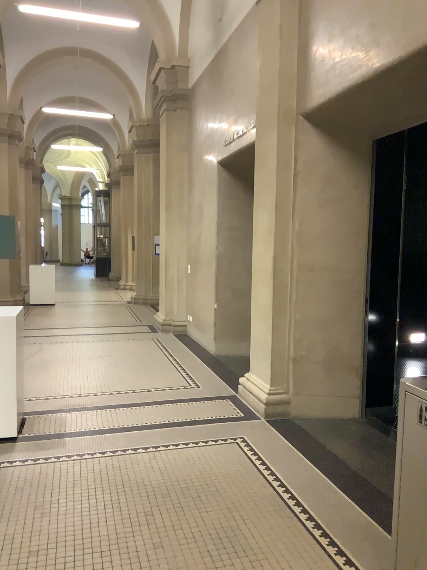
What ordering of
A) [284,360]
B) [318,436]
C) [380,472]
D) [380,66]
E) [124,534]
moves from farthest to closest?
[284,360] → [318,436] → [380,472] → [380,66] → [124,534]

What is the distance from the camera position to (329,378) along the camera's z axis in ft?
14.4

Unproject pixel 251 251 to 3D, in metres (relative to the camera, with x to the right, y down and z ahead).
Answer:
(0.39, -0.28, 4.84)

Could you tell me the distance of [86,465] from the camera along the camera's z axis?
3.33 m

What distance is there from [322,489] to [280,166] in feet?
8.85

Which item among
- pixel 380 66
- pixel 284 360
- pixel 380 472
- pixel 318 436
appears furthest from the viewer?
pixel 284 360

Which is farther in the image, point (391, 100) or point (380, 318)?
point (380, 318)

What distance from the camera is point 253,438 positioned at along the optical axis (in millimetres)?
3836

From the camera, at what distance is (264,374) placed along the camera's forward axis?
15.2ft

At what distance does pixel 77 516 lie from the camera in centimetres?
272

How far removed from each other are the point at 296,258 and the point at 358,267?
0.57 meters

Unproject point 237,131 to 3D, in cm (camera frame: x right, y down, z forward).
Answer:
(26, -149, 480)

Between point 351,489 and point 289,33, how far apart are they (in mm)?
3751

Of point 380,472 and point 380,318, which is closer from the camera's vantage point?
point 380,472

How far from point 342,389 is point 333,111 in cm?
245

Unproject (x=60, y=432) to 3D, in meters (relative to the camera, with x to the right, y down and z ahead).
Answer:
(-1.25, 1.26, 3.90)

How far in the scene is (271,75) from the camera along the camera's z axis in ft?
14.5

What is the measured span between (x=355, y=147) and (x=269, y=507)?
3047 millimetres

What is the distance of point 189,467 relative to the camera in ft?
10.9

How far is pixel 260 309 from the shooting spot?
466cm

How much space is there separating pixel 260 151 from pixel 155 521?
10.8ft

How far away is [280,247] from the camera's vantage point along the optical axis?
172 inches

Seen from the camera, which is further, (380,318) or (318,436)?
(380,318)
